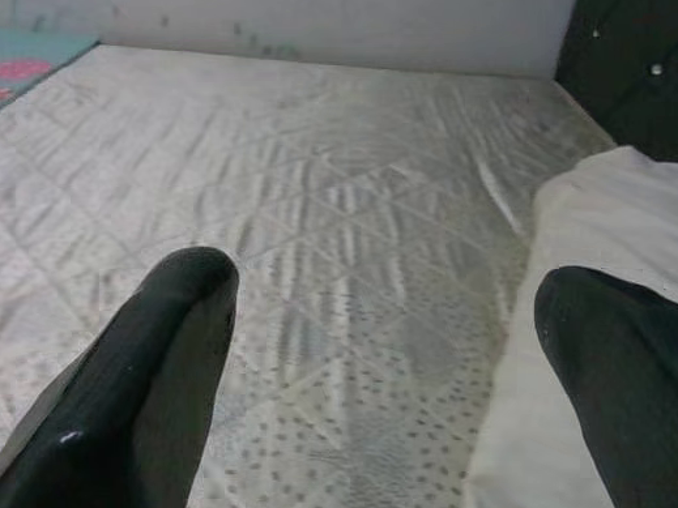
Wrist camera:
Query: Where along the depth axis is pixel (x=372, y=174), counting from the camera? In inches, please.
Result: Depth: 36.1 inches.
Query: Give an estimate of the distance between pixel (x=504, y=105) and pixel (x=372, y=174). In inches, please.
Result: 19.5 inches
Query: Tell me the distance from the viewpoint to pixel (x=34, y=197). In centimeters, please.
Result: Around 78.3 centimeters.
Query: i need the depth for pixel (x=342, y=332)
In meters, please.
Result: Pixel (x=342, y=332) sits about 0.609 meters away.
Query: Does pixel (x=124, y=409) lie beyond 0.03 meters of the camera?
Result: yes
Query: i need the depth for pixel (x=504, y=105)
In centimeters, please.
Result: It's roughly 122.2 centimeters from the lens.
